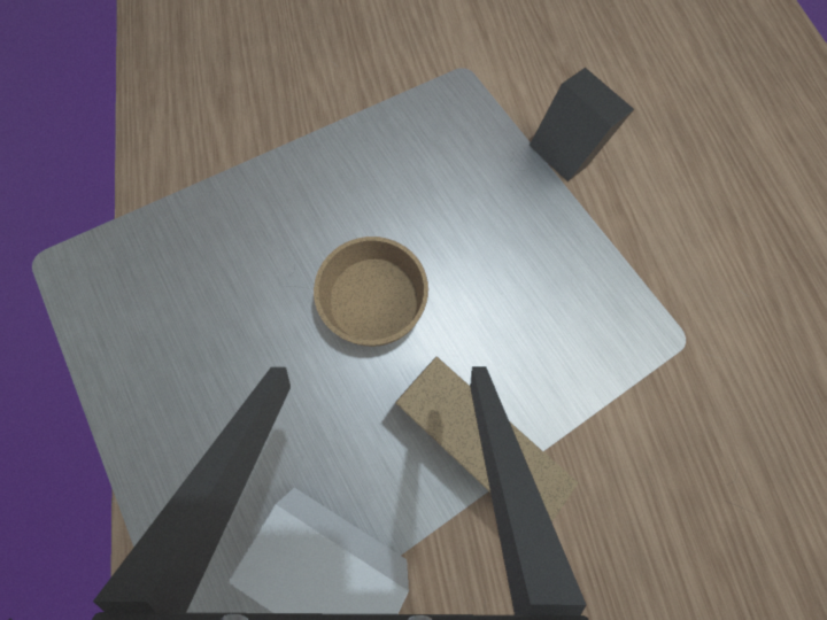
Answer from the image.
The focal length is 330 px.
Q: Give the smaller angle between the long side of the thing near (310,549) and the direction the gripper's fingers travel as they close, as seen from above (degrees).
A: 30
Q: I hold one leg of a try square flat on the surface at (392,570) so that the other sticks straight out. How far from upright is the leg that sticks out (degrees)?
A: 90
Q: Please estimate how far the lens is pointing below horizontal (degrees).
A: 75
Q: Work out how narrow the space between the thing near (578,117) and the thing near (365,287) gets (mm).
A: 177
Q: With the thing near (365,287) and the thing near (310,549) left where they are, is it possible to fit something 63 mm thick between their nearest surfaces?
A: Yes
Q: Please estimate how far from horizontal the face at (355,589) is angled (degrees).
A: 0
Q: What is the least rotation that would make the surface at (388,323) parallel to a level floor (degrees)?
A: 0
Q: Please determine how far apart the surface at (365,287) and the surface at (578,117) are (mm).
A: 226
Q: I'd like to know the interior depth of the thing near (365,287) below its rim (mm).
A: 29
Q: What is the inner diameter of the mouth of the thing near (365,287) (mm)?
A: 80
